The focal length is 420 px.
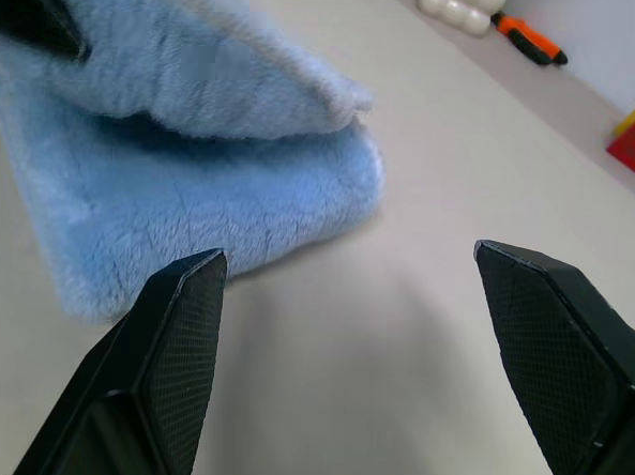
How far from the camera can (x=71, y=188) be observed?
123mm

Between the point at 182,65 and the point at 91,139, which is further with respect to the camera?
the point at 91,139

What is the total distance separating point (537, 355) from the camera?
7.5cm

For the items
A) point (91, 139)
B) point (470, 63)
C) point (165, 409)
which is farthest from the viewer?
point (470, 63)

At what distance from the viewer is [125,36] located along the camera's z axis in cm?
9.4

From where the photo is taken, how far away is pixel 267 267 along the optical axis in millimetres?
148

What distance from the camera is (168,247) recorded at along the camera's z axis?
123mm

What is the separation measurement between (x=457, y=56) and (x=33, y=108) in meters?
0.375

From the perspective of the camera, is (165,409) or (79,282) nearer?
(165,409)

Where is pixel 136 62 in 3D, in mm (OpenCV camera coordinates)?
(-43, -41, 98)

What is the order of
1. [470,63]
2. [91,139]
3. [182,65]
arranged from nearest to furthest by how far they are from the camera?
1. [182,65]
2. [91,139]
3. [470,63]

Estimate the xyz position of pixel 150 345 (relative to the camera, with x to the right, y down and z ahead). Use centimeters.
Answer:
(-2.5, 1.6, 6.3)

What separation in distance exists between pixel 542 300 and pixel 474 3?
500 millimetres

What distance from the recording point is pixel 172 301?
7.1cm

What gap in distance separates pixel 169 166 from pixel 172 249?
0.033m

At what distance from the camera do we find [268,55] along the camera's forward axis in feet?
0.342

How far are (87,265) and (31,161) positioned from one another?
0.041m

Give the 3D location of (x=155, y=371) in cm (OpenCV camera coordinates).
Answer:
(-2.4, 2.0, 6.1)

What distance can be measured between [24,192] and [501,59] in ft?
1.535

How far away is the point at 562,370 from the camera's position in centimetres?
6.8

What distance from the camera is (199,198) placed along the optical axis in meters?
0.135

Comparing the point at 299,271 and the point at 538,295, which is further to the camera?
the point at 299,271

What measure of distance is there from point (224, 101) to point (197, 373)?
0.070m
